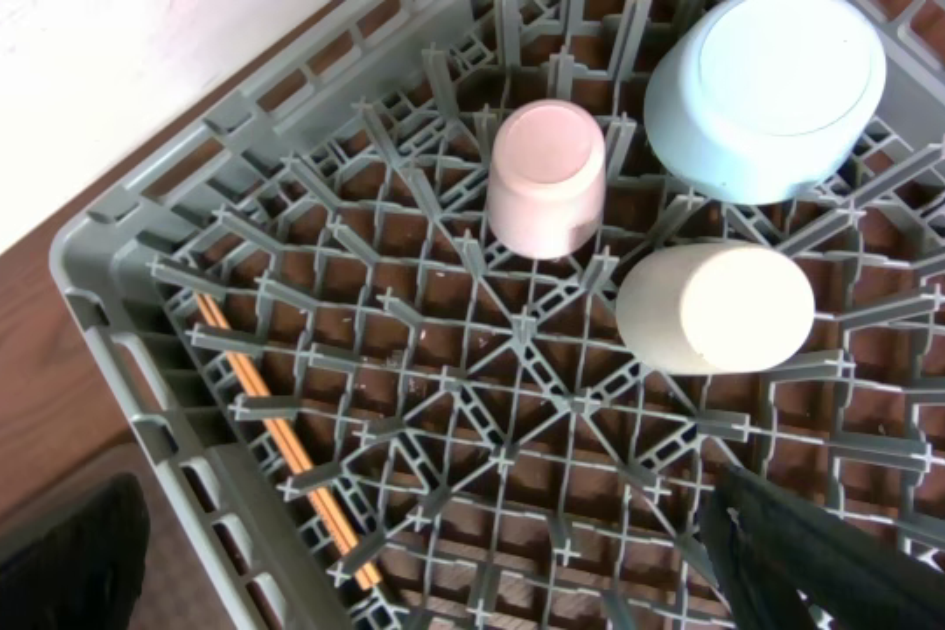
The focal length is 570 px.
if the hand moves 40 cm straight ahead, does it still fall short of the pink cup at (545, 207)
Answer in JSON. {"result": false}
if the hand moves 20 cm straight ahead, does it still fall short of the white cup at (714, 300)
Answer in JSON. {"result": false}
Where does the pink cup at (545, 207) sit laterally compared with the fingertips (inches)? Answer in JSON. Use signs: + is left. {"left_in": -2.6}
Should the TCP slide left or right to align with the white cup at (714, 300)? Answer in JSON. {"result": "right"}
